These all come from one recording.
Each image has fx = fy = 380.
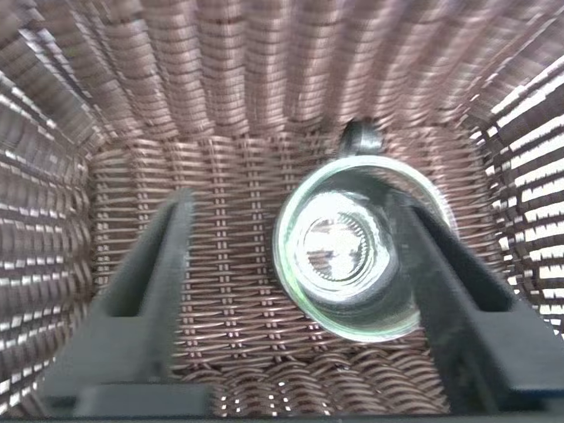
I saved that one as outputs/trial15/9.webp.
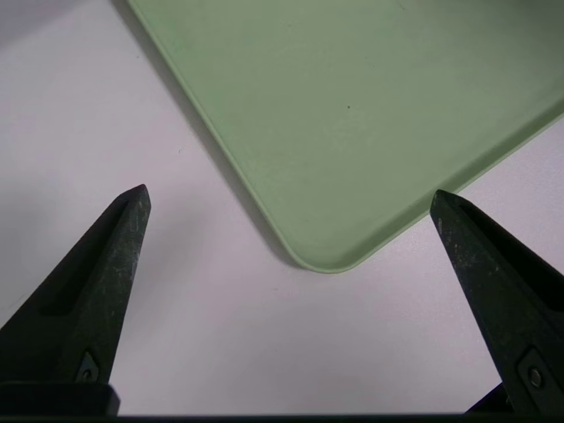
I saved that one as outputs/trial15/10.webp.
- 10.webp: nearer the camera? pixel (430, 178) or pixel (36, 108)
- Pixel (36, 108)
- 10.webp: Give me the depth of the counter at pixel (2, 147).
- Around 8.2 inches
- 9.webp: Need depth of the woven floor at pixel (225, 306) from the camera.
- Around 7.9 inches
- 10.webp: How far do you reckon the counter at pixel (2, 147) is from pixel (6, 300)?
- Around 3.5 inches
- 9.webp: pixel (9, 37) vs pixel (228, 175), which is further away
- Pixel (228, 175)
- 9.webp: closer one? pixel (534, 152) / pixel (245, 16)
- Pixel (245, 16)
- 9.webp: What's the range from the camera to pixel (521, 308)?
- Around 3.4 inches
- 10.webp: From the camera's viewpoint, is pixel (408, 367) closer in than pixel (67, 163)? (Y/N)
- N
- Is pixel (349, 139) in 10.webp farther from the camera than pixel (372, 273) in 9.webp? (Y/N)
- Y
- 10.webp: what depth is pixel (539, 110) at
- Around 11.4 inches
